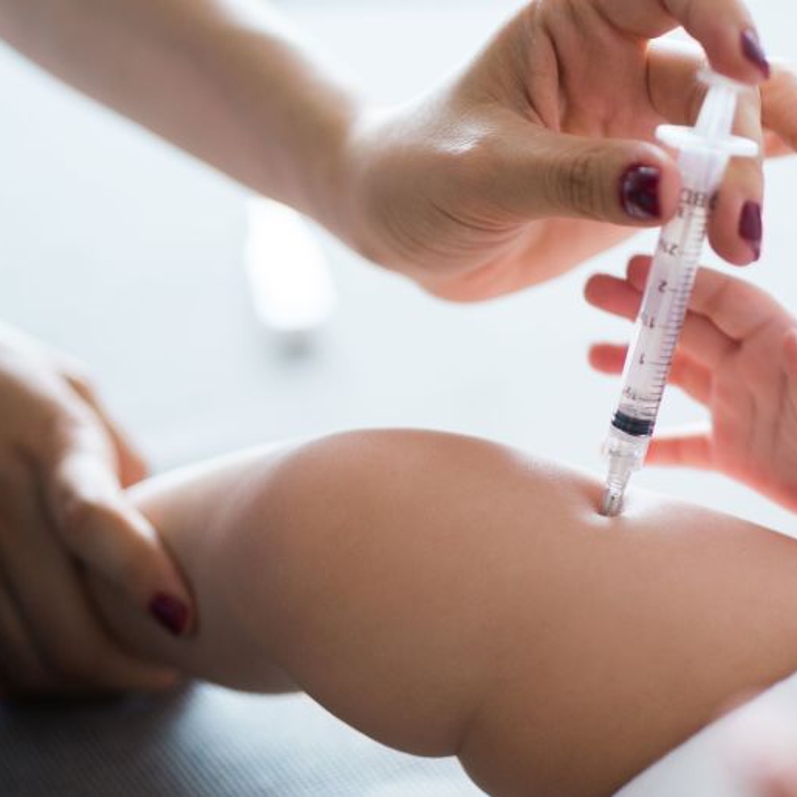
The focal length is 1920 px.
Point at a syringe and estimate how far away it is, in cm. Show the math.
Location: (672, 280)
Opposite edges: (607, 516), (725, 79)
Apparent size = sqrt((725 - 607)**2 + (516 - 79)**2) = 453 px
Physical size ~ 9.5 cm
Distance = focal length * physical size / apparent size = 1920 * 9.5 / 453 = 40.3 cm
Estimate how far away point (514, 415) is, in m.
0.584
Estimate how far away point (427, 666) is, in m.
0.395
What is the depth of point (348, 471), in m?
0.414
